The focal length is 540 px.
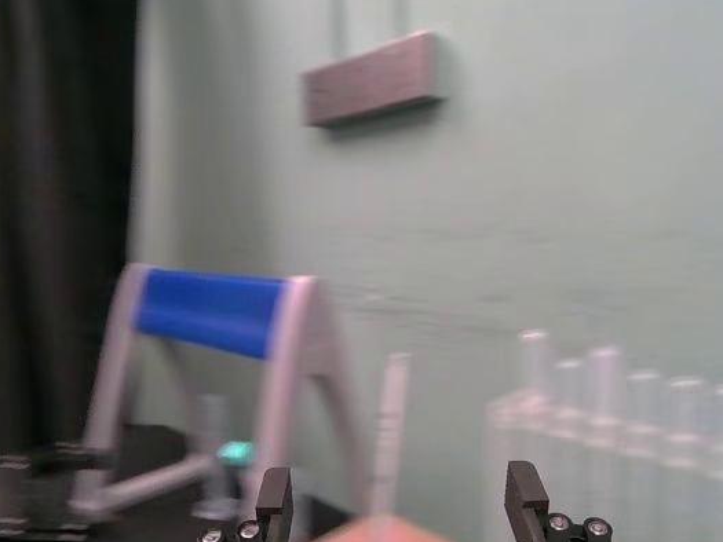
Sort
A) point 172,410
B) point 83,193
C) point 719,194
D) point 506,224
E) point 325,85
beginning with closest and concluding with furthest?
point 719,194 < point 506,224 < point 325,85 < point 83,193 < point 172,410

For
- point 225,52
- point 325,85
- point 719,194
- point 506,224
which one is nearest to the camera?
point 719,194

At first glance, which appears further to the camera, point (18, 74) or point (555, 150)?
point (18, 74)

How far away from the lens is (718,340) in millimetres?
555

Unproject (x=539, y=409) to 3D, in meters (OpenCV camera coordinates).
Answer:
(0.125, 0.097, 0.375)

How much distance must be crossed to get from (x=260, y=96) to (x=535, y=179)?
1.973ft

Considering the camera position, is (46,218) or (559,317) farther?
(46,218)

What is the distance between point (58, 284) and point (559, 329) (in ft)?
2.630

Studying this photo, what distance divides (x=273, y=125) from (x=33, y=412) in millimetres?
708

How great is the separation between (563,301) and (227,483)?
45.7 centimetres

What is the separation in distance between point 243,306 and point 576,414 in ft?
0.936

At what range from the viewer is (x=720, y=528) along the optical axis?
1.032 ft

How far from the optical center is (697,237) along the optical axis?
56.3 cm

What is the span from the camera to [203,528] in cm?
56.2

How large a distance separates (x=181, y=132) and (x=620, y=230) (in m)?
1.014

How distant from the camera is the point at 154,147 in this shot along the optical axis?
1.376 m

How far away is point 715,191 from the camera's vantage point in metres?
0.551

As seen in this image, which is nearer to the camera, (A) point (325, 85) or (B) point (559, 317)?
(B) point (559, 317)

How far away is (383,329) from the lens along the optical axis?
887 millimetres

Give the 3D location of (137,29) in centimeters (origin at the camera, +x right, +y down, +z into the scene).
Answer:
(-50.6, -54.5, 124.1)

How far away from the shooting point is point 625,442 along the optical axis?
0.330 meters

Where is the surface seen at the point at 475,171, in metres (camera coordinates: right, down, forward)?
(0.157, -0.137, 0.748)

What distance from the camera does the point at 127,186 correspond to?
1228 mm
